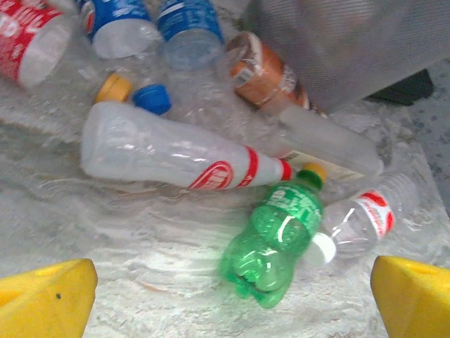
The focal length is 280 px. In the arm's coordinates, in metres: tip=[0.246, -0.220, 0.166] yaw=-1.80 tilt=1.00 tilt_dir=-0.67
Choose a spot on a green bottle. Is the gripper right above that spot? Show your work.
Green bottle: pixel (258, 260)
Where the gripper would land: (124, 283)
Gap right in the image ≈ 0.090 m
Gap up in the image ≈ 0.018 m
Image right, in the arm's axes = (cos(yaw), sin(yaw)) = (cos(-1.80), sin(-1.80)) = (-0.227, -0.974)
Image up, in the arm's axes = (-sin(yaw), cos(yaw)) = (0.974, -0.227)
Move = gap right × image right + gap up × image up = 0.090 × (-0.227, -0.974) + 0.018 × (0.974, -0.227) = (-0.003, -0.092) m
Goal = tip + move = (0.246, -0.220) + (-0.003, -0.092) = (0.243, -0.312) m
Length of the move = √((-0.003)² + (-0.092)²) = 0.092 m
Lined up (within 0.02 m)? 0.092 ≥ 0.02, so no
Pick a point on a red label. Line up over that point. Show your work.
Red label: pixel (218, 176)
Where the gripper would land: (124, 283)
Gap right in the image ≈ 0.053 m
Gap up in the image ≈ 0.083 m
Image right, in the arm's axes = (cos(yaw), sin(yaw)) = (cos(-1.80), sin(-1.80)) = (-0.227, -0.974)
Image up, in the arm's axes = (-sin(yaw), cos(yaw)) = (0.974, -0.227)
Move = gap right × image right + gap up × image up = 0.053 × (-0.227, -0.974) + 0.083 × (0.974, -0.227) = (0.069, -0.070) m
Goal = tip + move = (0.246, -0.220) + (0.069, -0.070) = (0.315, -0.290) m
Length of the move = √(0.069² + (-0.070)²) = 0.098 m
Lined up to begin with (within 0.02 m)? 0.098 ≥ 0.02, so no
